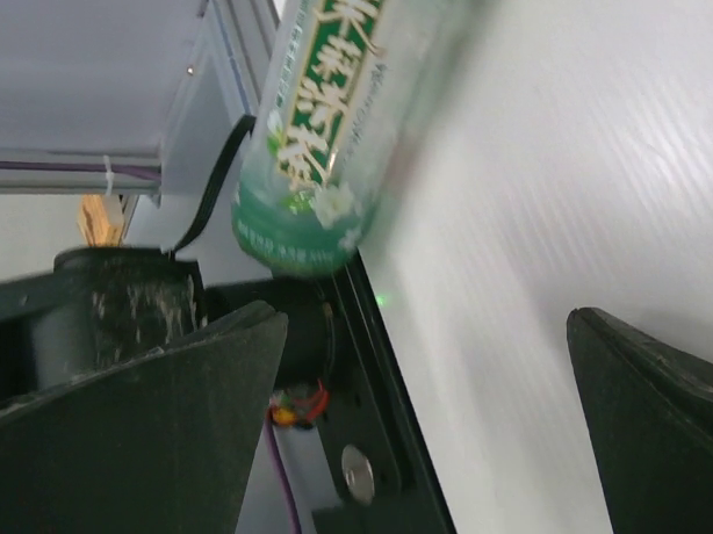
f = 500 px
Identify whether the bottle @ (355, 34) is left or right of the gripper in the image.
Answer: Hmm, left.
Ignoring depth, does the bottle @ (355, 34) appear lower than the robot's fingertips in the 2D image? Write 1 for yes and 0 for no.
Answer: 0.
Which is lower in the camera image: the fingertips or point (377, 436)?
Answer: Point (377, 436) is lower in the camera image.
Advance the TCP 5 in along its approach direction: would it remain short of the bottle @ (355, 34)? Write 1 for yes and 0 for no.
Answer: 0
